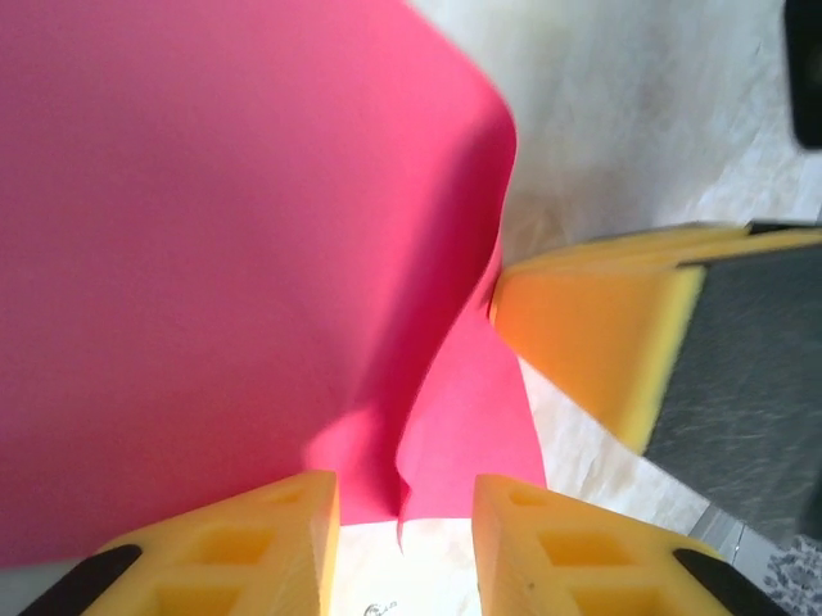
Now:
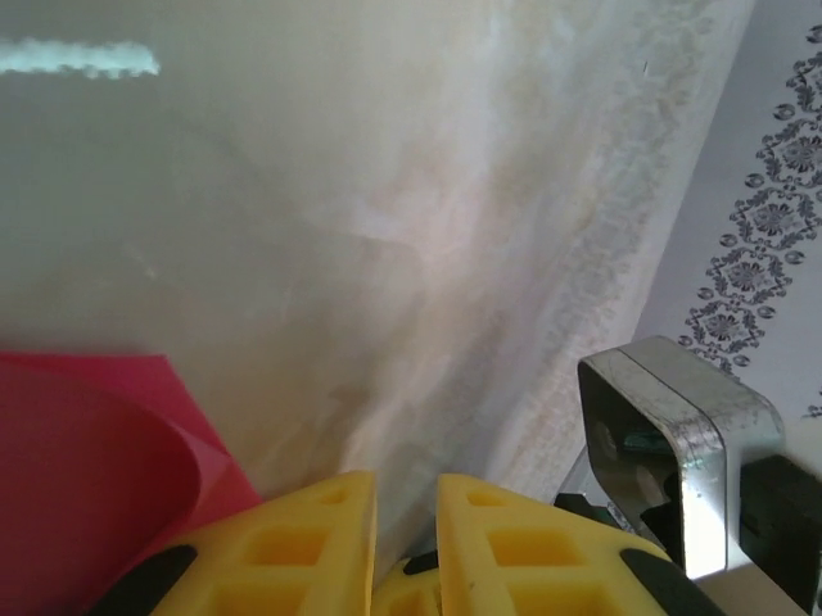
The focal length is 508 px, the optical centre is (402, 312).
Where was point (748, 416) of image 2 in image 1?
out of view
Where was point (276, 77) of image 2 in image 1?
out of view
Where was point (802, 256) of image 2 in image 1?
out of view
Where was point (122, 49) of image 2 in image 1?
out of view
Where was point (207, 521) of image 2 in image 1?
on the gripper
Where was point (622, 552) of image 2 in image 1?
on the gripper
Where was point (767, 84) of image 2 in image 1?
out of view
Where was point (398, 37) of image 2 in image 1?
out of view
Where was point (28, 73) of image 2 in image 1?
out of view
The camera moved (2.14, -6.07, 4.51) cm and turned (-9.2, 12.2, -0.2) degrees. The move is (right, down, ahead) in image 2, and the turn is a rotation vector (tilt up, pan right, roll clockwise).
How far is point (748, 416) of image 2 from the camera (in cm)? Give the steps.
Same point in image 1: out of view, so can't triangulate
Estimated depth ~ 9.1 cm
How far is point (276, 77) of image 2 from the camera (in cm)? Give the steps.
Same point in image 1: out of view, so can't triangulate
Estimated depth ~ 5.4 cm
